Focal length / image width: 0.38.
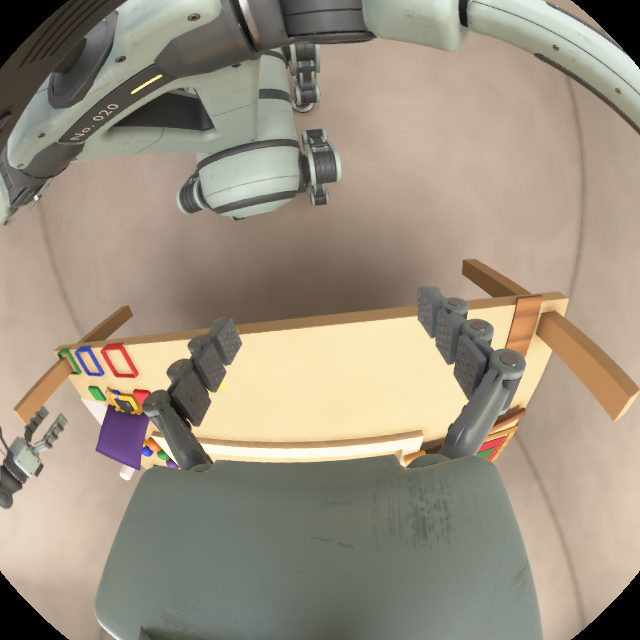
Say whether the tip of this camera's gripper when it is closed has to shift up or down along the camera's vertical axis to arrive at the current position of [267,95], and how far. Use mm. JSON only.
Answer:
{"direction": "up", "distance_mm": 486}

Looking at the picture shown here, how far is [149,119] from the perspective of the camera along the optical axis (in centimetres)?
19.9

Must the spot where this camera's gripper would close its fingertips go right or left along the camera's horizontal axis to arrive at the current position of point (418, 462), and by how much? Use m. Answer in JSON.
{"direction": "right", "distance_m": 0.021}

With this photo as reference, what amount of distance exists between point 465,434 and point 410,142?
1.154m

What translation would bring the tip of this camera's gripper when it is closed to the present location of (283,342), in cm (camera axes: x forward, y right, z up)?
(27.6, -6.7, -4.1)

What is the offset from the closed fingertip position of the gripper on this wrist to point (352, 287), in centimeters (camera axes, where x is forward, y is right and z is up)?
(100.6, 15.2, 15.3)

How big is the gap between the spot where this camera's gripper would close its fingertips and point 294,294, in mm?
1048

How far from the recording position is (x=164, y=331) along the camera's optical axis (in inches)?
51.94

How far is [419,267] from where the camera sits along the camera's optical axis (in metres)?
1.092

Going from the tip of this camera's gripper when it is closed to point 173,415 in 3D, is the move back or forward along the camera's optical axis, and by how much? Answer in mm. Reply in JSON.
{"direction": "back", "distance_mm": 72}

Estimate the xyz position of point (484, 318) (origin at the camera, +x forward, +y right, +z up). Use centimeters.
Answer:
(38.9, 30.9, 0.3)

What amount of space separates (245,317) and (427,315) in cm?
121.3

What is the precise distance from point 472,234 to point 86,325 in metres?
2.687

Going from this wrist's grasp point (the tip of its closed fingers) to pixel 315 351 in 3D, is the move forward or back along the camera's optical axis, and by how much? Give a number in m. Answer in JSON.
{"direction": "forward", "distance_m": 0.283}

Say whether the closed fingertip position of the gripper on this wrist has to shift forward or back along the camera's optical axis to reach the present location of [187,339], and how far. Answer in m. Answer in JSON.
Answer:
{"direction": "forward", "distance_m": 0.283}

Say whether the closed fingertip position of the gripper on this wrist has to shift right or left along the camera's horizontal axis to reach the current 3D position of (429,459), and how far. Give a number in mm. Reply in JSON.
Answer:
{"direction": "right", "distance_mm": 24}

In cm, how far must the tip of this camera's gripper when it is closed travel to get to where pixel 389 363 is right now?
33.0

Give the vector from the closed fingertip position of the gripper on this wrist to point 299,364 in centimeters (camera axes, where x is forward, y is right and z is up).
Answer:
(29.9, -4.1, -8.4)

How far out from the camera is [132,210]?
3.139 ft

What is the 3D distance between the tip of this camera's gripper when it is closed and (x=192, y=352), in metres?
0.081
